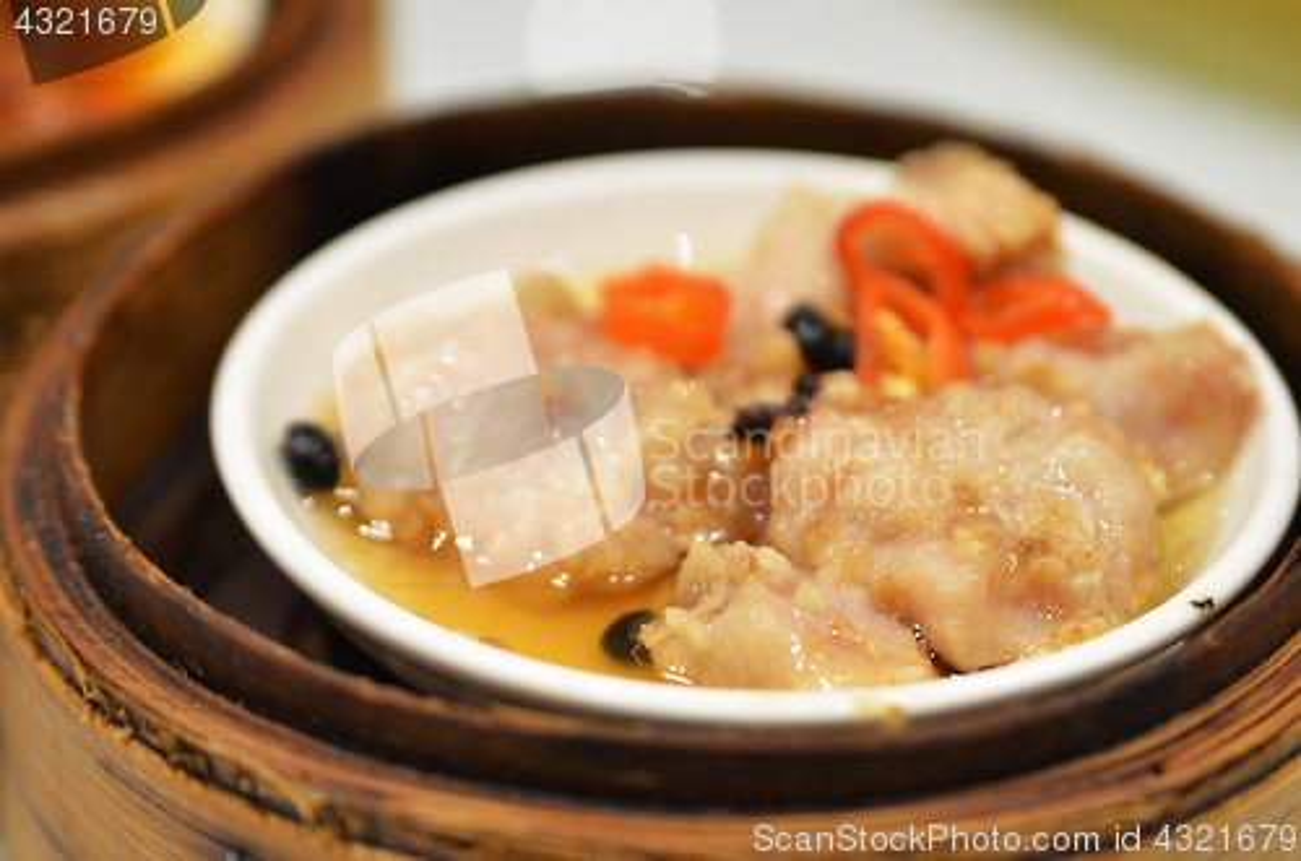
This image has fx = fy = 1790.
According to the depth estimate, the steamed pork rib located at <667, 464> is 19.8 cm from the camera.
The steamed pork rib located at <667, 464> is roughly 4.5 cm across.
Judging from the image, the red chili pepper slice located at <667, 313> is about 1.6 cm long.
